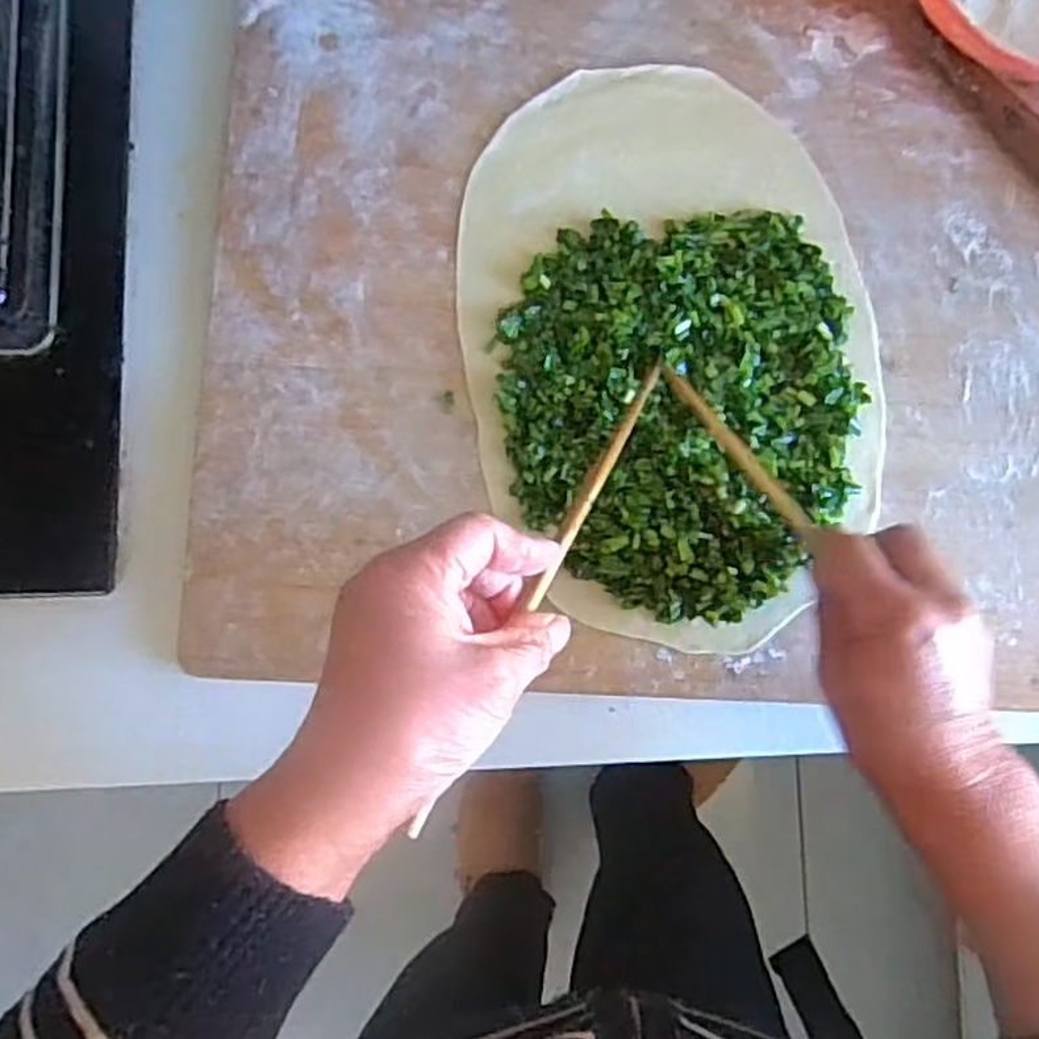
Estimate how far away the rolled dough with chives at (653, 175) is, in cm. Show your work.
Edges: (668, 64), (668, 650)
Physical size ≈ 31.0 cm
Size in the image = 650 − 64 = 586 px
Focal length ≈ 870 px
Depth = focal length × physical size ÷ size in the image = 870 × 31.0 ÷ 586 = 46.0 cm
